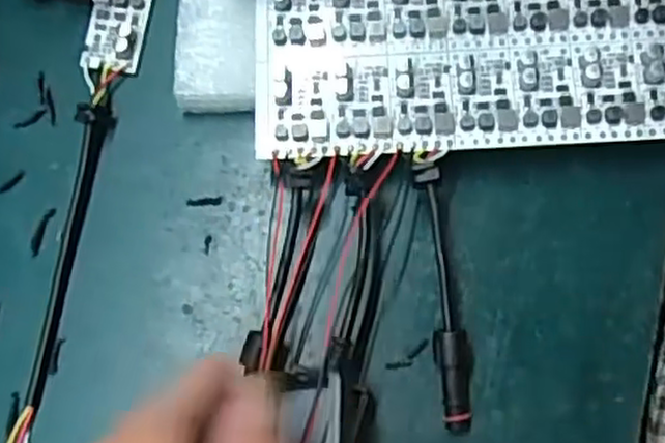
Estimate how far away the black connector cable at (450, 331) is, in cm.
28.3
